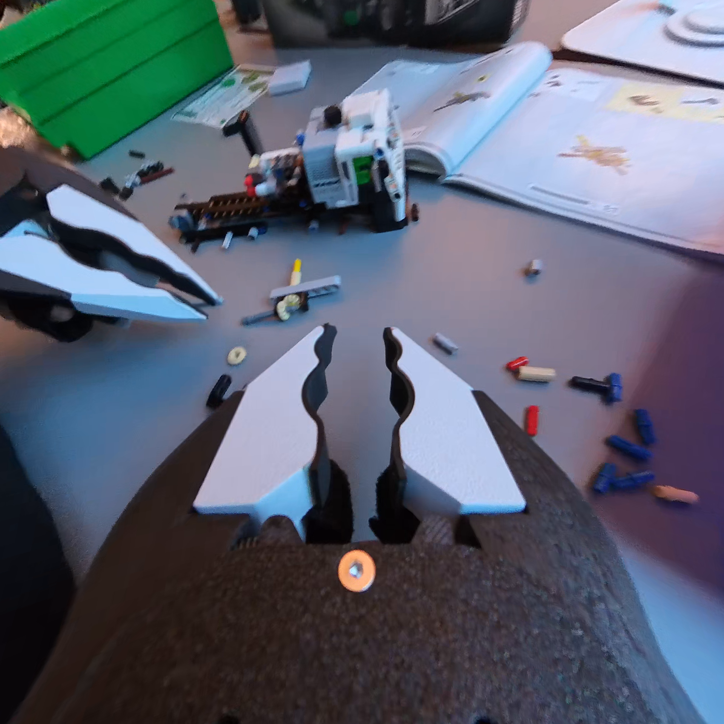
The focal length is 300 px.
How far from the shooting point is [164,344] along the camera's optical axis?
0.232 meters

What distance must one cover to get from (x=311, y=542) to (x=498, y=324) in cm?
16.2

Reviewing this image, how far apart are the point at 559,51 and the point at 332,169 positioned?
317 mm

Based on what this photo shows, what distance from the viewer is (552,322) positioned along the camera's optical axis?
0.181 m

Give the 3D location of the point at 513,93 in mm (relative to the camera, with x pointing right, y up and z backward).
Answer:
(134, 238, -269)

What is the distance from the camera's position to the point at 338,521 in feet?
0.502

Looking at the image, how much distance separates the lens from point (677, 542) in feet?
0.412

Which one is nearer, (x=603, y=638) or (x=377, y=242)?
(x=603, y=638)

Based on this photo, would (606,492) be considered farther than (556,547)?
Yes

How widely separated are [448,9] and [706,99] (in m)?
0.280

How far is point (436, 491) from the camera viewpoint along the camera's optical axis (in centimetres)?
6.6

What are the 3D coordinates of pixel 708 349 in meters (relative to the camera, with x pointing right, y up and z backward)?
(0.179, 0.007, -0.157)

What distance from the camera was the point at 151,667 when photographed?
4.0cm

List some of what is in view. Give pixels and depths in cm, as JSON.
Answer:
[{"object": "truck", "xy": [313, 184], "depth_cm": 21.3}, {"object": "tan bush", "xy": [237, 355], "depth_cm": 21.4}, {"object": "open instruction booklet", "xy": [548, 129], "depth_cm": 25.4}, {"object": "grey-beam assembly", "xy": [307, 287], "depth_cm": 21.7}]

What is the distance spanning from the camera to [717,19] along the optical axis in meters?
0.265

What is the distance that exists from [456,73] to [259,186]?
260mm

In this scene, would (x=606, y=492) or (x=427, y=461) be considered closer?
(x=427, y=461)

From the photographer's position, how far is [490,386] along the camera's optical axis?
0.170 metres
